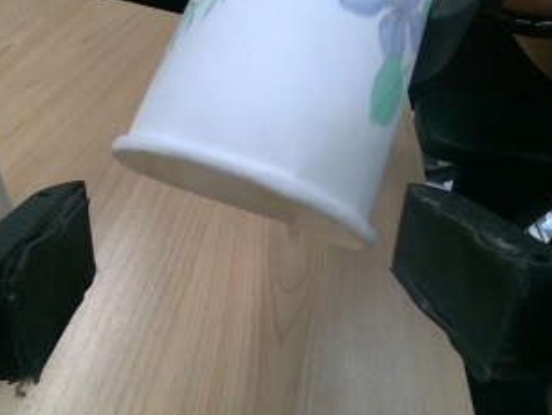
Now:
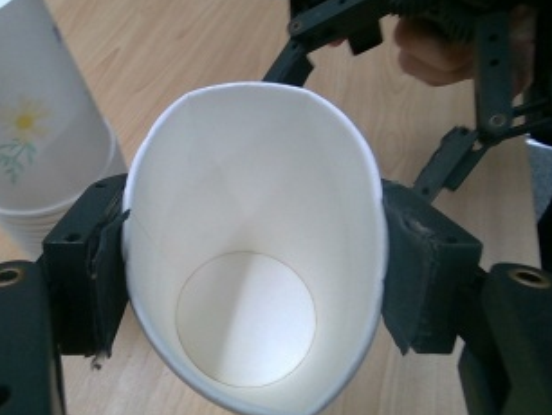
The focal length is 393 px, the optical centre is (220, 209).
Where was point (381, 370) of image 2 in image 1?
[295, 383]
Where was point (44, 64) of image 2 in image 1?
out of view
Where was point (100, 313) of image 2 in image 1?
on the gripper
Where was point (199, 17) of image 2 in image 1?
[107, 26]
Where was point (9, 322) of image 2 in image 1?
on the gripper
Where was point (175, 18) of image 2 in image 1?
[81, 25]
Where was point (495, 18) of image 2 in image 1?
out of view
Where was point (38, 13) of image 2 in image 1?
out of view
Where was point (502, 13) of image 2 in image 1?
out of view
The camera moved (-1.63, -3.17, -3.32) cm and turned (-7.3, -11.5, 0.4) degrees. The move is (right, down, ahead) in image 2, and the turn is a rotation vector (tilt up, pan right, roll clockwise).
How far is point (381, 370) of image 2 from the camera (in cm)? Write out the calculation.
Same point in image 1: (295, 383)
Lens distortion: small
Without the rotation = (295, 383) rotated by (7.3, 11.5, -0.4) degrees = (377, 333)
Disparity in y = 333 - 370 = -37 px
Pixels from centre = 333 - 209 = 124 px
Depth = (focal length * move down - pixels from centre * move ahead) / disparity = (393 * (-3.17) - 124 * (-3.32)) / (-37) = (-1245.81 - (-411.68)) / (-37) = -834.13 / (-37) = 22.5 cm
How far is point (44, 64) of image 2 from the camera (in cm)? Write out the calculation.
Same point in image 1: out of view, so can't triangulate
Depth ≈ 13.8 cm
